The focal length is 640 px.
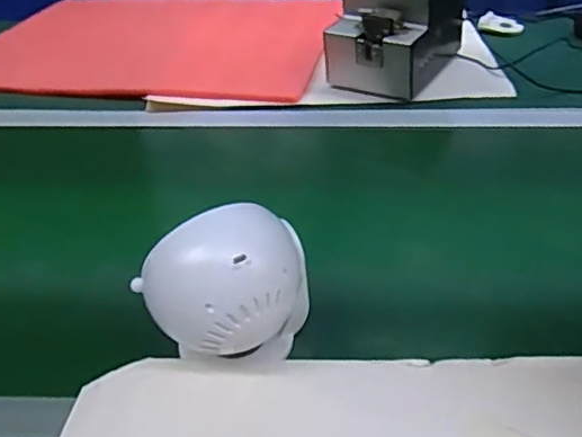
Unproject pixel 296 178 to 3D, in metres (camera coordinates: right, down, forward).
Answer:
(0.013, -0.080, 1.286)

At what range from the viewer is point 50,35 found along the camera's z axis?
3.566 feet

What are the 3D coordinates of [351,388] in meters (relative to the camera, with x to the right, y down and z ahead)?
(0.042, 0.117, 0.441)

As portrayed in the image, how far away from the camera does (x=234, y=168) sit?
1249mm

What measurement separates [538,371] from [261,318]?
0.201 metres

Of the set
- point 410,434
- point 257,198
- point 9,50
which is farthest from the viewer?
point 257,198

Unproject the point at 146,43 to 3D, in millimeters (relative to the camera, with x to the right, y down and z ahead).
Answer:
(-229, -281, 1047)

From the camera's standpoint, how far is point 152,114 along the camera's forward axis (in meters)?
0.833

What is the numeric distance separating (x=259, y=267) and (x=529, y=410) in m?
0.206

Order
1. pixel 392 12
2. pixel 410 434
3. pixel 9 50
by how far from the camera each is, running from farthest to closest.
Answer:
pixel 9 50 → pixel 392 12 → pixel 410 434

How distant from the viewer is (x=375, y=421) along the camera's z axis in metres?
0.420

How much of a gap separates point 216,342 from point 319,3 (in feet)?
2.604

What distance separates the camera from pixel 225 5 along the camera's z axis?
1133 mm

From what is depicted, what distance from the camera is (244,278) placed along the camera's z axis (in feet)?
1.365

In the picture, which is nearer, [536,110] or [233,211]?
[233,211]

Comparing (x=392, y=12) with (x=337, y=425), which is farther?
(x=392, y=12)

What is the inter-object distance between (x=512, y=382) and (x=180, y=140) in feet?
2.875

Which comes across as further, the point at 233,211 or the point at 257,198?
the point at 257,198

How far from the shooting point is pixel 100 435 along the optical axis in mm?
430

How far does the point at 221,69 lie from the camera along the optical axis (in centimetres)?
95.2

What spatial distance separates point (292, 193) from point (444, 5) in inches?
22.17

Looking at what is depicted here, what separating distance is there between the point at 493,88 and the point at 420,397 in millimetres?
528

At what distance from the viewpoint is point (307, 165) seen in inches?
50.37
